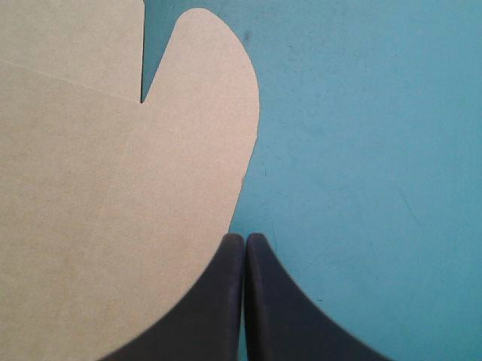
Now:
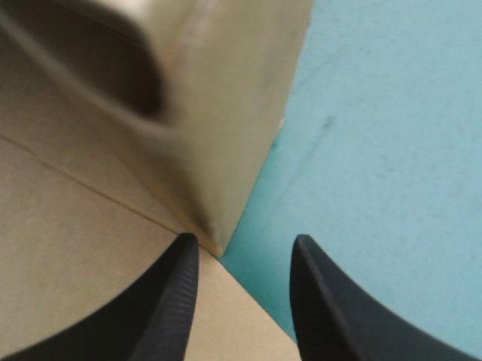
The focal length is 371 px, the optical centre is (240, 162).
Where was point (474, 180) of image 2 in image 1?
[352, 39]
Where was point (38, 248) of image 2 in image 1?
[83, 190]
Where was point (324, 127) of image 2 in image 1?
[245, 39]
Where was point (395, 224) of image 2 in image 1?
[312, 85]
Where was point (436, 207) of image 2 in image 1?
[334, 65]
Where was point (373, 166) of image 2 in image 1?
[286, 53]
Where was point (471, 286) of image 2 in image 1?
[371, 105]
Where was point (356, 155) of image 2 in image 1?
[273, 50]
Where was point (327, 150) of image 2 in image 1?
[253, 54]
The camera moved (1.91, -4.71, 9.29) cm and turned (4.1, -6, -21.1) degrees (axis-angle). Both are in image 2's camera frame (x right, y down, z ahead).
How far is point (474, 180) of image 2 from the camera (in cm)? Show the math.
Match in image 1: (352, 39)
Lens distortion: small
Corrected for the turn = (352, 39) rotated by (-4.1, 6, 21.1) degrees = (426, 119)
Disparity in y = 119 − 180 = -61 px
Pixels from centre = 119 − 162 = -43 px
Depth = (focal length × move down − pixels from centre × move ahead) / disparity = (371 × (-4.71) − (-43) × 9.29) / (-61) = (-1747.41 − (-399.47)) / (-61) = -1347.94 / (-61) = 22.1 cm
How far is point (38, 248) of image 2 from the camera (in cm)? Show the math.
Match in image 1: (83, 190)
Lens distortion: small
Corrected for the turn = (83, 190) rotated by (-4.1, 6, 21.1) degrees = (122, 165)
Disparity in x = 122 − 38 = 84 px
Pixels from centre = 122 − 240 = -118 px
Depth = (focal length × move right − pixels from centre × move ahead) / disparity = (371 × 1.91 − (-118) × 9.29) / 84 = (708.61 − (-1096.22)) / 84 = 1804.83 / 84 = 21.5 cm
